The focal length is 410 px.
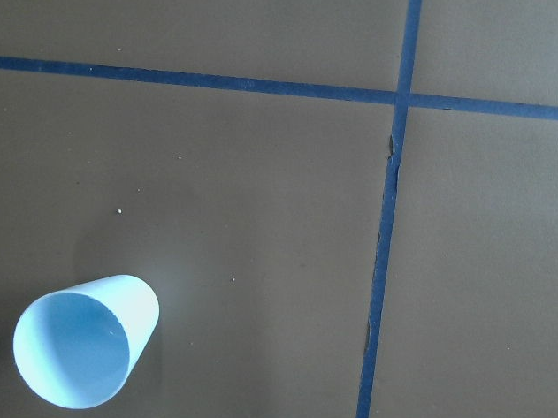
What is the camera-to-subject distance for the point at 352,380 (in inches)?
13.18

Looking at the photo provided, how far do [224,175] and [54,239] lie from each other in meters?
0.150

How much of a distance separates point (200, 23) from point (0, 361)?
327 mm

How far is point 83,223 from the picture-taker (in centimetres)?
33.2

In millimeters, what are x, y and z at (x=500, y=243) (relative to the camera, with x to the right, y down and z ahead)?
(174, 27, 320)

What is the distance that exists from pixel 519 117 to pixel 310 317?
224 millimetres

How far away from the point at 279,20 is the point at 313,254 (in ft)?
0.601

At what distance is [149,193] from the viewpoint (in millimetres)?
328

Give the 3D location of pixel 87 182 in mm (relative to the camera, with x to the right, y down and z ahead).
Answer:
(-154, -21, 329)

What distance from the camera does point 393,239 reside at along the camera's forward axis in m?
0.323

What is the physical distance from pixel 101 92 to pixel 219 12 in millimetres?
112

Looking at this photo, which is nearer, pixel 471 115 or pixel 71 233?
pixel 471 115

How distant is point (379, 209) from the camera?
32.1cm

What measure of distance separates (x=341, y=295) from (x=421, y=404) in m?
0.112

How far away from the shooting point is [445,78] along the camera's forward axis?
1.018 feet

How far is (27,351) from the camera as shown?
10.41 inches

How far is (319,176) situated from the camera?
32.1 centimetres

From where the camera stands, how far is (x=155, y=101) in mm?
321

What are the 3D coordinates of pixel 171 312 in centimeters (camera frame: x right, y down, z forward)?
(-8.9, 8.5, 33.6)
